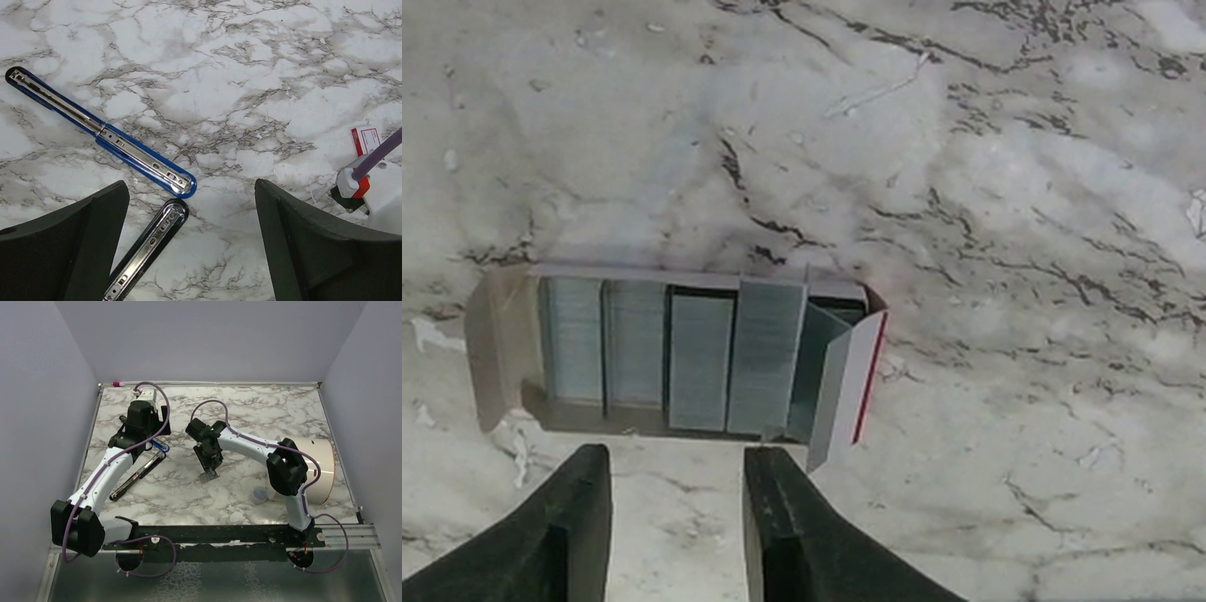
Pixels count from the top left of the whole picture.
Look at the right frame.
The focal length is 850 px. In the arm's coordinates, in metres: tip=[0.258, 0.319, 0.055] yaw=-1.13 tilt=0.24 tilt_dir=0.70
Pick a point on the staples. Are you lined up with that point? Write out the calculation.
Staples: pixel (670, 359)
Spot straight below the gripper: (689, 359)
Gap right in the picture: about -0.004 m
Gap up in the picture: about 0.000 m
Picture right, in the arm's axes = (cos(yaw), sin(yaw)) = (cos(-1.13), sin(-1.13)) = (0.427, -0.904)
Picture up, in the arm's axes = (-sin(yaw), cos(yaw)) = (0.904, 0.427)
Move = gap right * picture right + gap up * picture up = -0.004 * (0.427, -0.904) + 0.000 * (0.904, 0.427) = (-0.002, 0.004) m
Goal = tip + move = (0.258, 0.319) + (-0.002, 0.004) = (0.256, 0.323) m
Distance to move = sqrt((-0.002)^2 + 0.004^2) = 0.004 m
Lined up (within 0.02 m)? 0.004 < 0.02, so yes
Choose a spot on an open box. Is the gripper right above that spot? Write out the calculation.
Open box: pixel (488, 352)
Spot straight below the gripper: (689, 359)
Gap right in the picture: about -0.042 m
Gap up in the picture: about -0.001 m
Picture right, in the arm's axes = (cos(yaw), sin(yaw)) = (cos(-1.13), sin(-1.13)) = (0.427, -0.904)
Picture up, in the arm's axes = (-sin(yaw), cos(yaw)) = (0.904, 0.427)
Move = gap right * picture right + gap up * picture up = -0.042 * (0.427, -0.904) + (-0.001) * (0.904, 0.427) = (-0.019, 0.038) m
Goal = tip + move = (0.258, 0.319) + (-0.019, 0.038) = (0.239, 0.357) m
Distance to move = sqrt((-0.019)^2 + 0.038^2) = 0.042 m
Lined up (within 0.02 m)? 0.042 >= 0.02, so no
